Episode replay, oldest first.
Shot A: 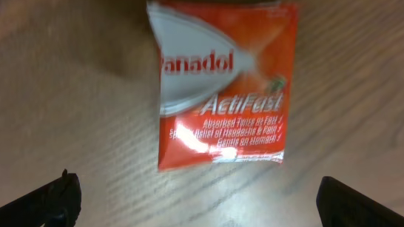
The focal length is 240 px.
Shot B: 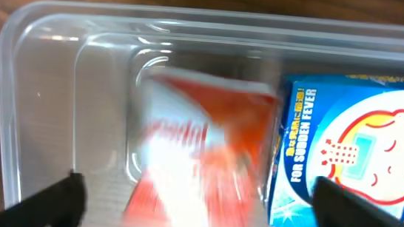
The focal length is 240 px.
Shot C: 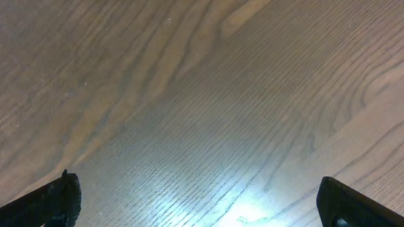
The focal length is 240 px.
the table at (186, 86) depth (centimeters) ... 27.4
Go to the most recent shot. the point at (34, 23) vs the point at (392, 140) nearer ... point at (34, 23)
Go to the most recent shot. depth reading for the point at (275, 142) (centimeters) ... 29.4
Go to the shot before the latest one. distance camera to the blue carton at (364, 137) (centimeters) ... 14.5
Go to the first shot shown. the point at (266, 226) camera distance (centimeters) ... 17.7
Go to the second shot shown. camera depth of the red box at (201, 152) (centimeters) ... 15.1
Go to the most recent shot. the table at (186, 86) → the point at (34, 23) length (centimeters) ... 17.6
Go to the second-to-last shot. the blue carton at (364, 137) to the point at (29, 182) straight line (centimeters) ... 25.3
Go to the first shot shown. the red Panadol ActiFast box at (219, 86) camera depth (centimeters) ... 11.0
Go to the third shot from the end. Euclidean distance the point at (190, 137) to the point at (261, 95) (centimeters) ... 3.9
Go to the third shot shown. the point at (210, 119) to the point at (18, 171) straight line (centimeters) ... 22.5
